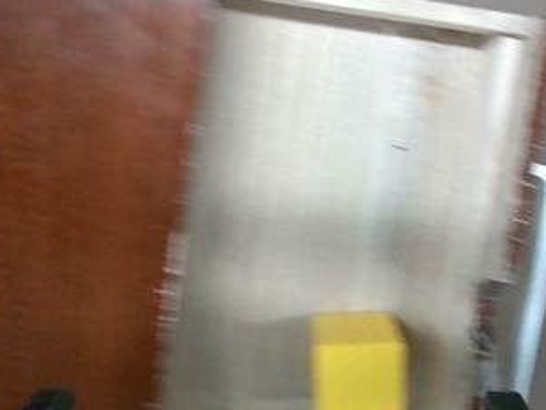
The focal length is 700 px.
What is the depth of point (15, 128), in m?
0.33
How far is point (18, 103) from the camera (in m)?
0.33
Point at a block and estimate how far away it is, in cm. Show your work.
Pixel: (360, 367)
Edge pixels: (311, 370), (408, 370)
Size in pixels = 408 − 311 = 97 px
Real size ≈ 5.5 cm
Distance = focal length × real size / size in pixels = 700 × 5.5 / 97 = 39.7 cm
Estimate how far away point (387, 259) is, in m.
0.43
